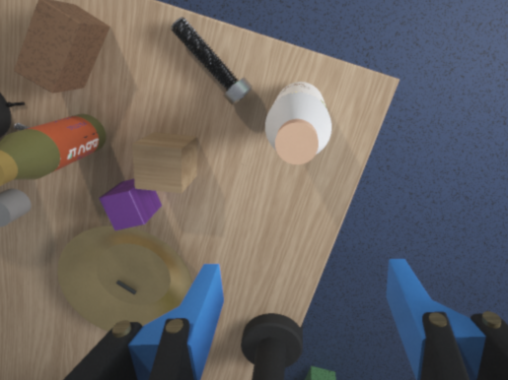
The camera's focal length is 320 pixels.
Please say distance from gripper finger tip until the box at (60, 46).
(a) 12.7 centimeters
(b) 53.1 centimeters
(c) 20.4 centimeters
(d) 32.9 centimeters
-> d
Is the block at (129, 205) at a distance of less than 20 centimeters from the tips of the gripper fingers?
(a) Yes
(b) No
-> b
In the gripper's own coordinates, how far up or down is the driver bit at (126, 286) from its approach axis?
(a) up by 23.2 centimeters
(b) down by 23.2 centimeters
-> b
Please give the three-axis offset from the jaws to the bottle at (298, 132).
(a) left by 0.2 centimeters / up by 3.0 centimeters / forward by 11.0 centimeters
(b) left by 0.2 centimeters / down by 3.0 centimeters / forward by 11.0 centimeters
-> a
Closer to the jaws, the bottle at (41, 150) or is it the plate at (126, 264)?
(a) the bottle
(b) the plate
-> a
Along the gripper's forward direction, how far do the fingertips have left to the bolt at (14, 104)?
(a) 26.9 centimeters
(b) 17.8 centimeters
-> a
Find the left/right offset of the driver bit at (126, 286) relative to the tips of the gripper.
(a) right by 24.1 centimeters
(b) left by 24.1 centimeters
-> b
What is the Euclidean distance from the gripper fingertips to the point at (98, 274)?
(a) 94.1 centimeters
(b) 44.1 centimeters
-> b
